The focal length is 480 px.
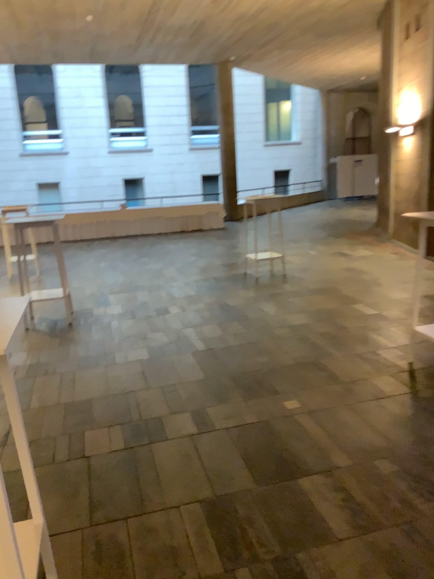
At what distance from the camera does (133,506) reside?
2311 mm

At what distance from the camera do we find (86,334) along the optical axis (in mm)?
4742

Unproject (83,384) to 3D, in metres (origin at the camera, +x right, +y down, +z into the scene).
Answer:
(-1.02, 0.78, 3.68)

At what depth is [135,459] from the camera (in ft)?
8.81

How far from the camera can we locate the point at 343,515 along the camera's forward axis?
85.7 inches

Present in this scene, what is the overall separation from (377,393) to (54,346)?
114 inches

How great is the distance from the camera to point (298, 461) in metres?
2.60

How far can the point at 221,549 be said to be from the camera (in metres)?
2.03

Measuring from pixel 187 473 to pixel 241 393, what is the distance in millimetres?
957

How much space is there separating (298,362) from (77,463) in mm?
1938

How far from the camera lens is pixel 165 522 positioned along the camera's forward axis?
7.21ft

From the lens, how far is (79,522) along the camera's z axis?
2217 mm

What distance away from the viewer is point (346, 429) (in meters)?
2.88

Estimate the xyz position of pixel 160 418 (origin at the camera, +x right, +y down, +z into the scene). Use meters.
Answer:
(-0.36, 0.88, 3.13)

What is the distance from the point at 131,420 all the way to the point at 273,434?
93 cm

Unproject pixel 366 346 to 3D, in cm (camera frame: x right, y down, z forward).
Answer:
(129, 54, 412)

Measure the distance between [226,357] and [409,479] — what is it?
1.91 metres
